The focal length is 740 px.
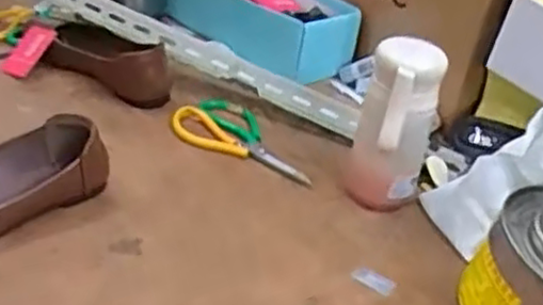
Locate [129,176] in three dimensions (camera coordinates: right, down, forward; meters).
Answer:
(-0.154, 0.026, 0.803)

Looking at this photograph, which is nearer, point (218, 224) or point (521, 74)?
point (218, 224)

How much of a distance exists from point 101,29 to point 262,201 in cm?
37.2

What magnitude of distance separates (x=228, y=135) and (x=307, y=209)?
0.152m

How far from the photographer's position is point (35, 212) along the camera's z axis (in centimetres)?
71.2

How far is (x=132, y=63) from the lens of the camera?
0.878 meters

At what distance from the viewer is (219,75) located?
3.057ft

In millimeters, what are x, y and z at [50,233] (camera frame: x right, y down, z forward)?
(-209, 76, 701)

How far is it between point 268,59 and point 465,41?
0.282 meters

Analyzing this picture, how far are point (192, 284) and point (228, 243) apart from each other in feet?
0.224

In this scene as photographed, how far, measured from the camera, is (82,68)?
0.921m

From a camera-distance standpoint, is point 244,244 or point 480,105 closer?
point 244,244

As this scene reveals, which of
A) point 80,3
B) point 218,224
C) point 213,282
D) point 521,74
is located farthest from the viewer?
point 80,3

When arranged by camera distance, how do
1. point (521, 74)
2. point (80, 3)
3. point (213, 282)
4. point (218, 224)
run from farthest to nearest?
1. point (80, 3)
2. point (521, 74)
3. point (218, 224)
4. point (213, 282)

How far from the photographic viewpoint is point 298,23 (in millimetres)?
986

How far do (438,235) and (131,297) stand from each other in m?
0.320

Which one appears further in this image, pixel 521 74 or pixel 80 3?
pixel 80 3

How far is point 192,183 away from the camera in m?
0.804

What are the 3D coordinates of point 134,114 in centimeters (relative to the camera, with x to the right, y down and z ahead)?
(-17.0, -4.7, 91.7)

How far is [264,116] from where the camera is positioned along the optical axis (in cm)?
93.8

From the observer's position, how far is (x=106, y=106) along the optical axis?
0.914 meters

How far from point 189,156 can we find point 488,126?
14.29 inches

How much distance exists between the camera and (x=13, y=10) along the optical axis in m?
1.089
